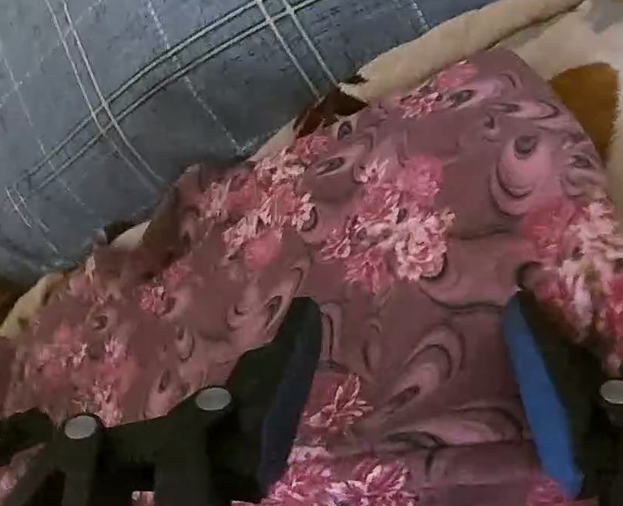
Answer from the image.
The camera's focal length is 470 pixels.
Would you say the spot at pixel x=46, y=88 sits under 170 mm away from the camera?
no

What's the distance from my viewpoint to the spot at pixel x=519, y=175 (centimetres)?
12.8 cm

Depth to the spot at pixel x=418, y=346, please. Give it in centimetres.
12.1 cm

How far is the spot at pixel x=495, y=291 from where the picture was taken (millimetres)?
115 mm

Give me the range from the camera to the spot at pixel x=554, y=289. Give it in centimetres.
10.3 cm

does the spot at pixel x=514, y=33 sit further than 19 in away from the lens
no

